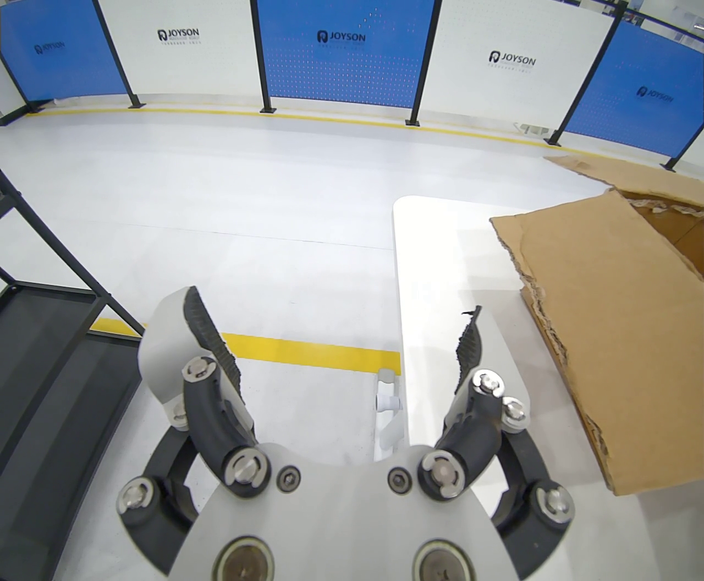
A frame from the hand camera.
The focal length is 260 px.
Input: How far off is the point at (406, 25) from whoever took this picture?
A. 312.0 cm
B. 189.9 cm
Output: B
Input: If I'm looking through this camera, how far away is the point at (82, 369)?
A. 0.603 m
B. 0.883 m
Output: B
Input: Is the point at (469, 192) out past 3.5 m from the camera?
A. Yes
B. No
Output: B
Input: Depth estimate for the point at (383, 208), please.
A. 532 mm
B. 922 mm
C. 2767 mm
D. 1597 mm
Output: D
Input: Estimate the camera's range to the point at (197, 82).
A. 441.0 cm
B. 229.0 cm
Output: B
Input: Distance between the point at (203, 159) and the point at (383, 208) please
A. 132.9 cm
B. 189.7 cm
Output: A
